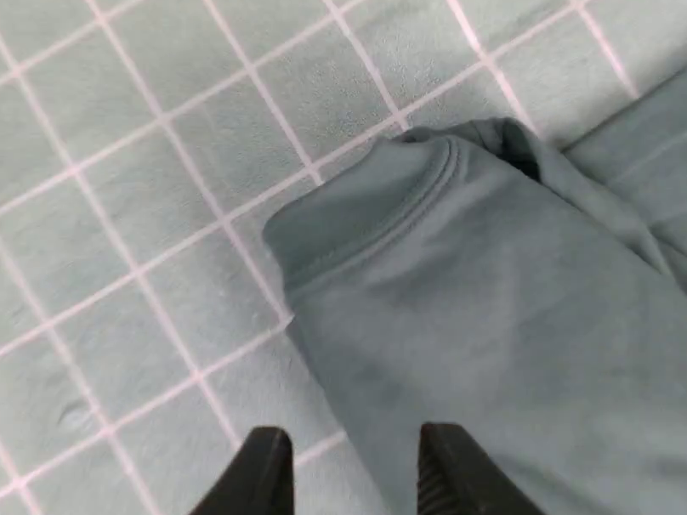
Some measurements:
**Question:** So how far away from us is point (411, 428) in this picture (m)? Number only.
**Answer:** 0.245

**Question:** Along the viewing direction, how far away is point (517, 51) (m)? Number only.
**Answer:** 0.300

**Question:** Compute the depth of point (177, 313) in camera coordinates. (in m) Number only.
**Answer:** 0.293

**Question:** the depth at point (77, 224) (m)? Number only.
**Answer:** 0.298

